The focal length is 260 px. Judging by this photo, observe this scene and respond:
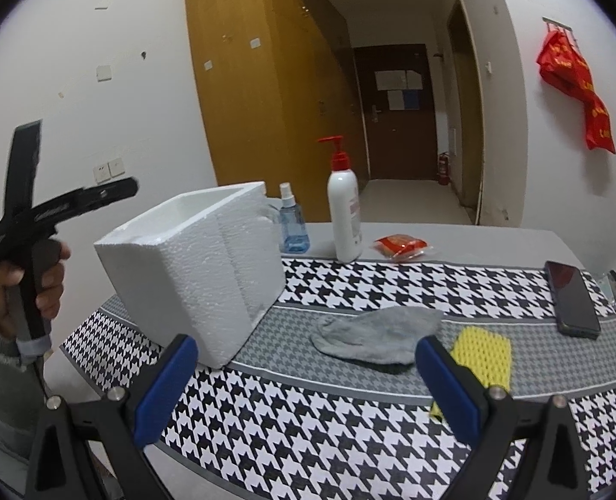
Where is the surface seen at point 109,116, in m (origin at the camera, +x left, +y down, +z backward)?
(0.964, -0.671, -0.883)

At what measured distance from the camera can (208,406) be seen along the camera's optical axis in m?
0.220

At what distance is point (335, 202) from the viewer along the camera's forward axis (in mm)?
382

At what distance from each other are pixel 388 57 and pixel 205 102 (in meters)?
2.845

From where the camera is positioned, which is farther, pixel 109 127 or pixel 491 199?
pixel 491 199

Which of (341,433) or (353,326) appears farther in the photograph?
(353,326)

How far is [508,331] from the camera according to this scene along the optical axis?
9.09 inches

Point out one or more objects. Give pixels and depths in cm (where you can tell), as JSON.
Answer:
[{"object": "yellow sponge", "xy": [483, 355], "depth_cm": 19.7}, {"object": "blue spray bottle", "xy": [292, 223], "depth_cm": 46.5}, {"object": "red packet", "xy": [402, 244], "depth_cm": 40.4}, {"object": "black phone", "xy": [571, 298]}, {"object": "grey sock", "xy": [374, 334], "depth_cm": 26.5}, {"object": "white pump bottle", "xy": [344, 214], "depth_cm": 38.8}]

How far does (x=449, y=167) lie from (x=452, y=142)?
43.4 cm

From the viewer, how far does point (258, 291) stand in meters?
0.322

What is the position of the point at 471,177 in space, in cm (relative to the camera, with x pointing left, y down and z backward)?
(-170.3, -77.7, -229.1)

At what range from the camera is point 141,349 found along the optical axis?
11.95 inches

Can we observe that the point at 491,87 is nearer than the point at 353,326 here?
No

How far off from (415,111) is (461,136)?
1167 mm

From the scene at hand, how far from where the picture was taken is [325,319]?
0.930 ft

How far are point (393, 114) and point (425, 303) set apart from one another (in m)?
3.688

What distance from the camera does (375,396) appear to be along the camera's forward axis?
21.1cm

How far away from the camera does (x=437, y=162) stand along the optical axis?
3.333 metres
